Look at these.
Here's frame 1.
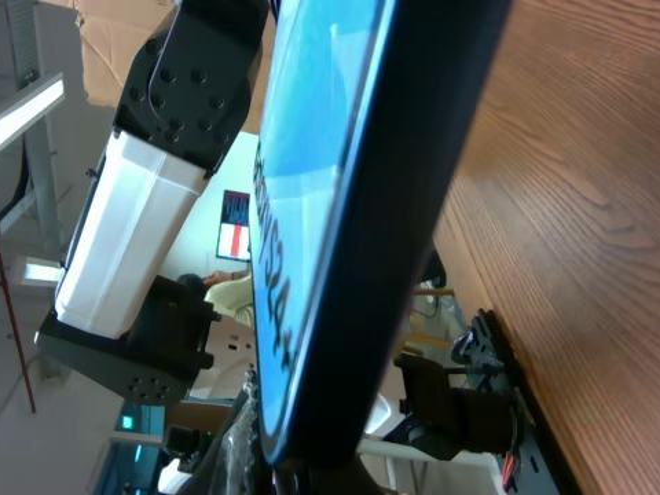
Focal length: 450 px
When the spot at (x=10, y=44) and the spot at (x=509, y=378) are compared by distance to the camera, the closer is the spot at (x=509, y=378).
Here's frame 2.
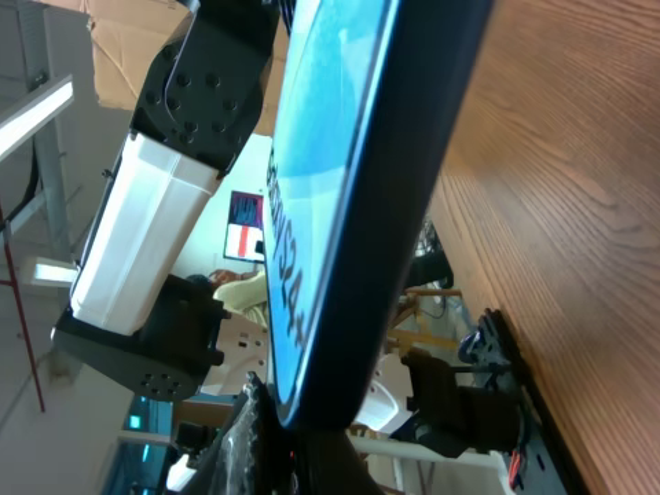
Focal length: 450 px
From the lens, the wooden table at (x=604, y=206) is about forty-five centimetres away.
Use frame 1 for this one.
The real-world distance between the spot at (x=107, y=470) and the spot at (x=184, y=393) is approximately four hundred seventy-one centimetres.
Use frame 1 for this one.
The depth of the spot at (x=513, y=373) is fifty-two centimetres.
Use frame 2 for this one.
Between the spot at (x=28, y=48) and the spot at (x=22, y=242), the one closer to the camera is the spot at (x=28, y=48).
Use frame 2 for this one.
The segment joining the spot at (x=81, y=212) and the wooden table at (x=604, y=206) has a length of four hundred seventy-eight centimetres.
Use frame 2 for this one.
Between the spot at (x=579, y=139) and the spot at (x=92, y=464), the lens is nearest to the spot at (x=579, y=139).
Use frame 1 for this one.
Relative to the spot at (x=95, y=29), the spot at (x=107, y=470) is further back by three hundred thirty-eight centimetres.
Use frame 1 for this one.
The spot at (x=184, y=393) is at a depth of thirty-five centimetres.
